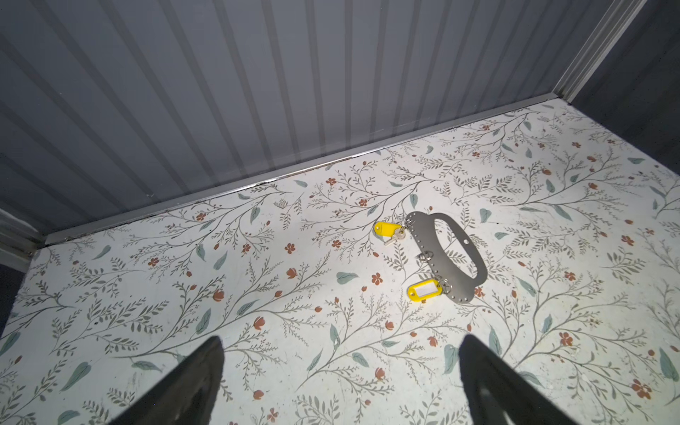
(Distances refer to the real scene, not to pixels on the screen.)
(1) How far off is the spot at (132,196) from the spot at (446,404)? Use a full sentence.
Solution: The 3D distance between the spot at (446,404) and the spot at (132,196) comes to 58.2 cm.
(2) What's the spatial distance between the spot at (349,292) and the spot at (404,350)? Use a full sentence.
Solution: The distance separating the spot at (349,292) and the spot at (404,350) is roughly 9.7 cm.
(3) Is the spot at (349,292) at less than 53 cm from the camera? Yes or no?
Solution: Yes.
